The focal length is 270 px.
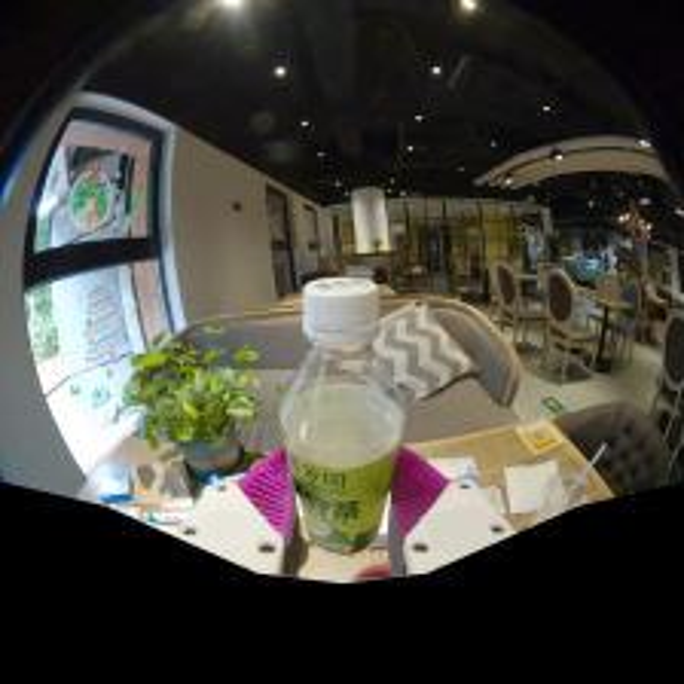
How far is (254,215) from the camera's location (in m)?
2.863

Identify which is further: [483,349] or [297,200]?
[297,200]

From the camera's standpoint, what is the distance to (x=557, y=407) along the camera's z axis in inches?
58.92

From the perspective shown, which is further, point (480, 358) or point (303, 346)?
point (303, 346)

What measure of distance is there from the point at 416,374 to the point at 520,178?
210.07 inches

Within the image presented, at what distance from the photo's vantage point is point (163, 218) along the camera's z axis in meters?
1.381

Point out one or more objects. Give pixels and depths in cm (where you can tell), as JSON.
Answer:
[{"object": "patterned cushion", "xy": [429, 346], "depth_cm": 114.4}, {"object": "white screw cap", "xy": [340, 309]}, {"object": "light wooden table", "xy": [490, 459], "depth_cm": 42.9}, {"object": "clear plastic bottle", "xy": [343, 444]}, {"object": "pale yellow-green label band", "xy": [343, 490]}, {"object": "potted green plant", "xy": [190, 392], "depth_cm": 38.7}]

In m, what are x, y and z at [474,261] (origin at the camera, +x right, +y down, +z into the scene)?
(3.107, -1.883, 5.586)

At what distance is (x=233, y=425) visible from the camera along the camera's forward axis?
1.500ft

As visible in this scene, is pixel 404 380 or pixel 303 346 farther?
pixel 303 346

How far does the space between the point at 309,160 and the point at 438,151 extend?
214.3cm

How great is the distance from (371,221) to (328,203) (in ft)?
4.506

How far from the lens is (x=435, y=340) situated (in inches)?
45.79

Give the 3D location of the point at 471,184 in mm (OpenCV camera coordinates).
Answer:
(2920, -3551, 4781)

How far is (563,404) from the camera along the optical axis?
1501 mm

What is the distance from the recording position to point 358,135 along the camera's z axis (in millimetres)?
2920

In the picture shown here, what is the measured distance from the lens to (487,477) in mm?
387

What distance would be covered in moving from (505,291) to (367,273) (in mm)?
2017
